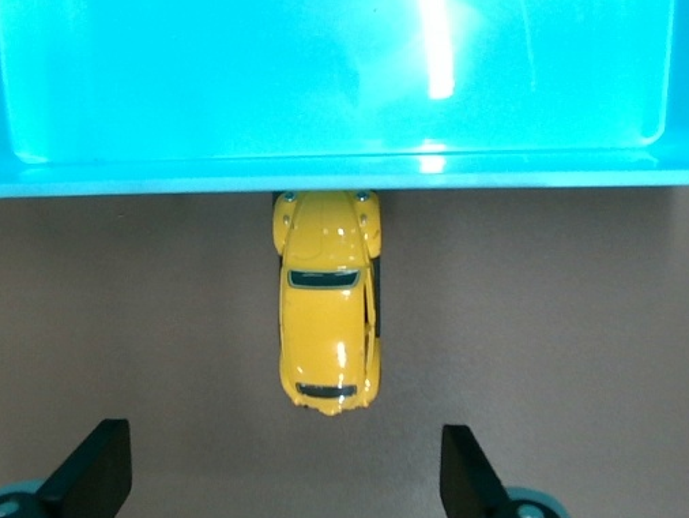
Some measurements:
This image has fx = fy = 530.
### Give the depth of the surface at <474, 217> relative to the camera. I need it in cm. Round it.
24 cm.

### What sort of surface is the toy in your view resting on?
It is resting on a plain, flat, grayish-brown surface.

### Tell me how far it is between the surface at <558, 116> and the yellow beetle car near <330, 316>. I need it in cm. Round it.
13 cm.

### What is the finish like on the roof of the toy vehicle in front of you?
It is smooth and glossy, with small bright reflections.

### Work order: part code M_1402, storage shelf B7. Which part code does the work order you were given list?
Part code M_1402

### Distance of the surface at <558, 116> from the lens, in cm? Round it.
23 cm.

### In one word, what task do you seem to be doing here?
Grasping

### Tell me if the yellow beetle car near <330, 316> is farther away than the surface at <202, 180>.
Yep.

